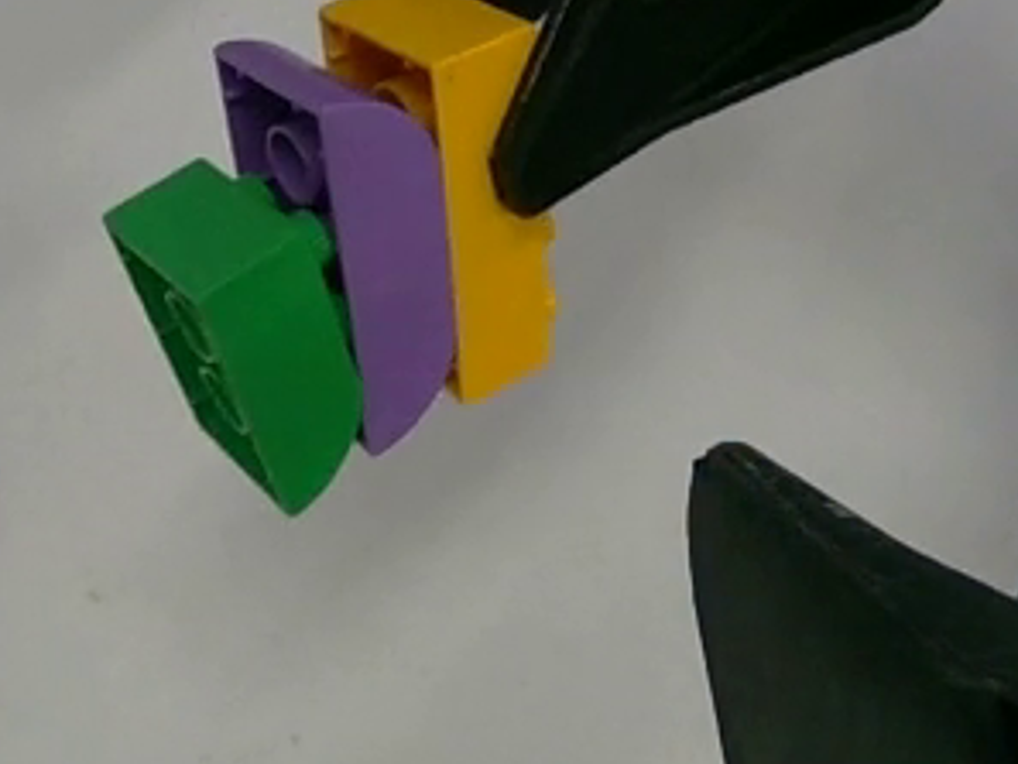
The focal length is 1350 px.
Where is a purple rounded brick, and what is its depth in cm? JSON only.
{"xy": [341, 155], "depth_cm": 18.5}
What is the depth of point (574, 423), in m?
0.449
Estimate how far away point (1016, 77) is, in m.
0.635
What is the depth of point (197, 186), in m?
0.202
